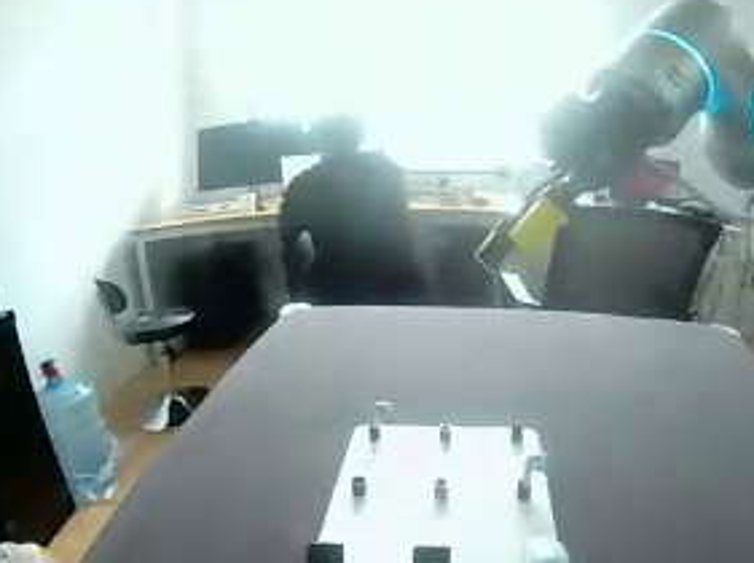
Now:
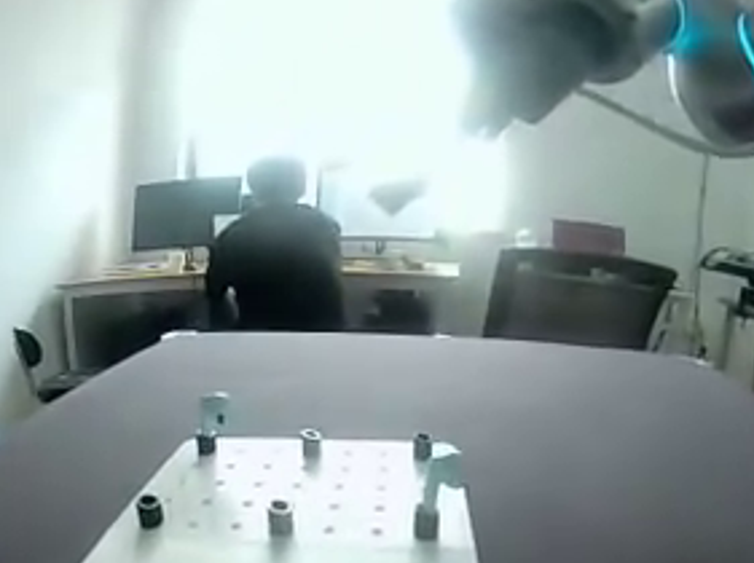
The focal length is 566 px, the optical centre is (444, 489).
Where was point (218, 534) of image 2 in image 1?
[402, 500]
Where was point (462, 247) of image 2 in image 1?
[523, 178]
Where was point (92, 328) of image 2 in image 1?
[165, 268]
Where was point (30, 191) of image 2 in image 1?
[94, 147]
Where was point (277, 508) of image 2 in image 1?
[440, 484]
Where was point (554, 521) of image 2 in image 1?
[598, 487]
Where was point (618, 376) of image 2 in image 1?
[666, 356]
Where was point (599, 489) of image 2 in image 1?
[629, 463]
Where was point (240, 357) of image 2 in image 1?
[357, 337]
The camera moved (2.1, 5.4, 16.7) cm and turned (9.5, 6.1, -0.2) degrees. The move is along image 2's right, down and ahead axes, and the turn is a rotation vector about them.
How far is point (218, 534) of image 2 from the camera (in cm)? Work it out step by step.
Match in image 1: (402, 500)
Lens distortion: too large to triangulate
Depth by eye: about 21.9 cm
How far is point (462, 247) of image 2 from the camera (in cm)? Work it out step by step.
Match in image 1: (523, 178)
Lens distortion: too large to triangulate
Depth by eye: about 243.4 cm
